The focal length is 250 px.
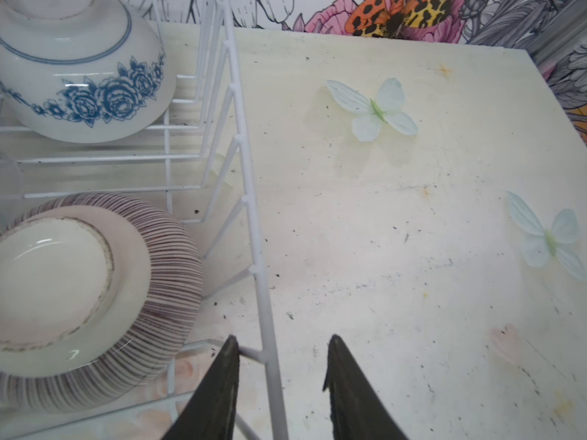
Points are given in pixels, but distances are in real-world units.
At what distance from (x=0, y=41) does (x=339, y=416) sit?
230 millimetres

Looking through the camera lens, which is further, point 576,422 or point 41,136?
point 576,422

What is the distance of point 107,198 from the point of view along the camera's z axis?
0.12 meters

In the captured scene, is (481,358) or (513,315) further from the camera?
(513,315)

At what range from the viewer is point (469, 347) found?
0.23m

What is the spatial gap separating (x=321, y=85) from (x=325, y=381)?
27.4 centimetres

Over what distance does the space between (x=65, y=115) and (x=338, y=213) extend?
0.21 metres

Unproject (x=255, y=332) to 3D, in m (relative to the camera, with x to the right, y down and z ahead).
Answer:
(-0.029, 0.078, 0.186)

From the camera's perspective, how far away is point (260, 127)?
0.797 ft

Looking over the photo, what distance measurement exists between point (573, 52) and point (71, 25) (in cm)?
68.1

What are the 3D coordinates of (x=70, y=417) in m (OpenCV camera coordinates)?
(-0.133, 0.110, 0.147)

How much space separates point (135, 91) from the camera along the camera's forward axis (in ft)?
0.52

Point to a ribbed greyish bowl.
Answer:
(68, 297)

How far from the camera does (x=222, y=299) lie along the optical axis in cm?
18.7

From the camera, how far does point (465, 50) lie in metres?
0.38

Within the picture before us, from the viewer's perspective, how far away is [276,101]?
0.26 metres

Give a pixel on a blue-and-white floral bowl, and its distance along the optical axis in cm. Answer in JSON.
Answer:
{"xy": [79, 87], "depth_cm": 13.9}

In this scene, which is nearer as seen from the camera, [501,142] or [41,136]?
[41,136]

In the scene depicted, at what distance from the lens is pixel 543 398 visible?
0.23 metres
